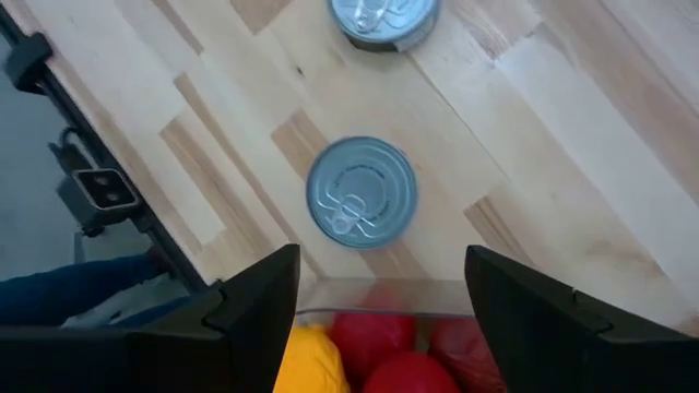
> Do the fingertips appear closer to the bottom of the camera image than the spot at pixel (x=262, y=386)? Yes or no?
no
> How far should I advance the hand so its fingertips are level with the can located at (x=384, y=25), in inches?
7.3 in
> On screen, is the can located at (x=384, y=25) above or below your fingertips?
above
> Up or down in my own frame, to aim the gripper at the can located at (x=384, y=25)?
up
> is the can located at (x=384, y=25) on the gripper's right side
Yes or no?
yes
